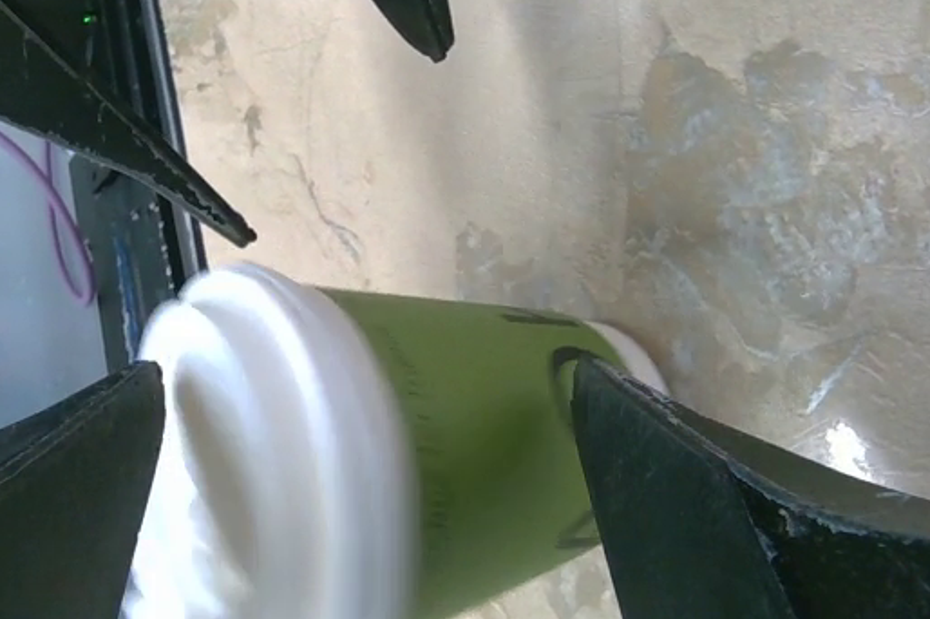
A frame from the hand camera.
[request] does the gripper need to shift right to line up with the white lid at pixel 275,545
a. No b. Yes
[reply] a
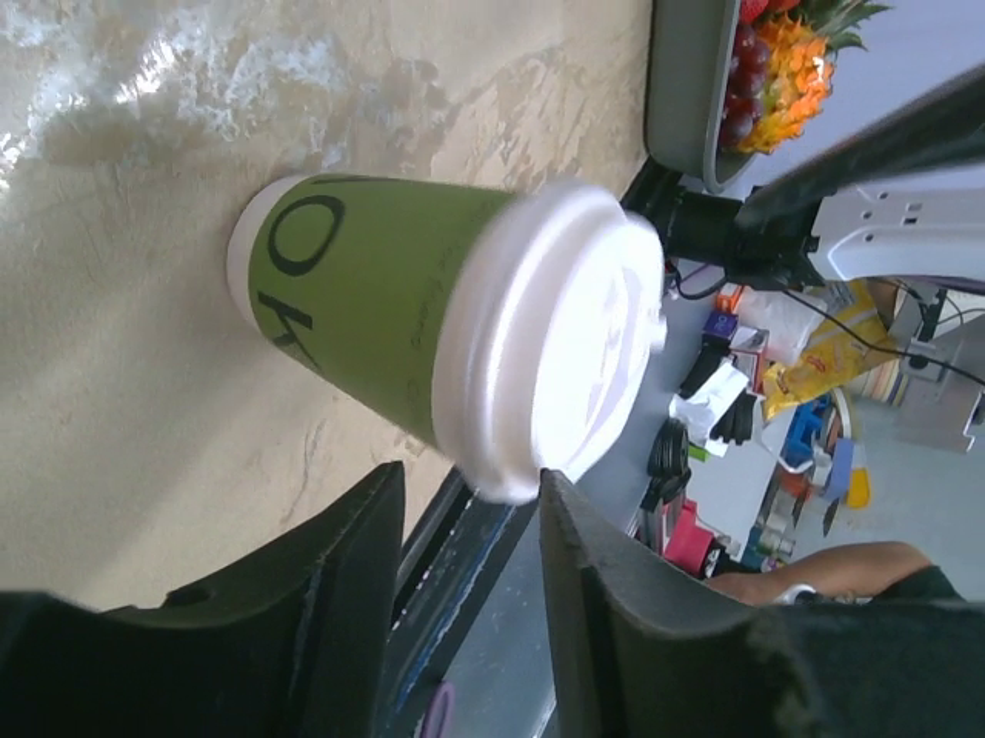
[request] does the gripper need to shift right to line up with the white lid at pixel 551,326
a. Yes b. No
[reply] a
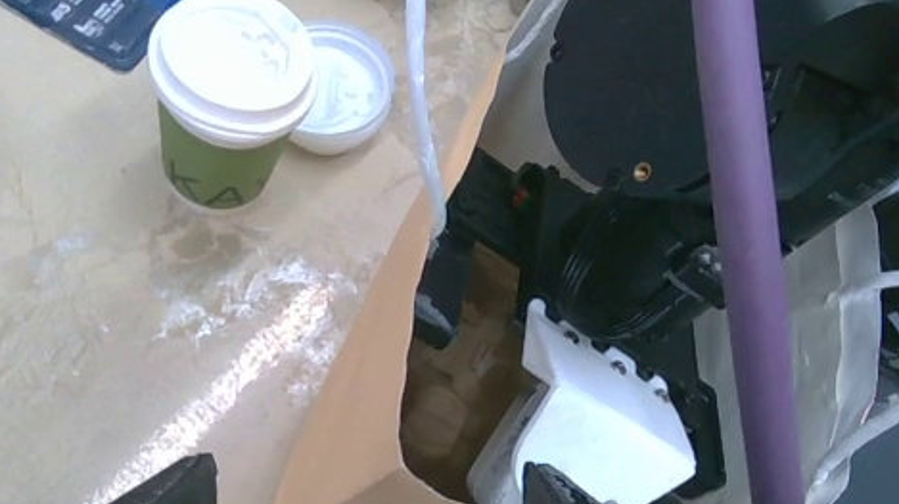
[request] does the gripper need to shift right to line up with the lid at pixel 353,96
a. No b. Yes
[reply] a
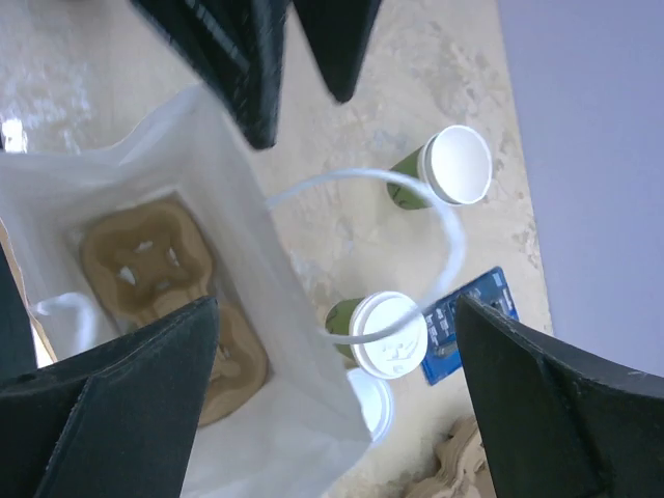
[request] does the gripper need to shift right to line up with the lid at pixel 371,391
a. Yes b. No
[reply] a
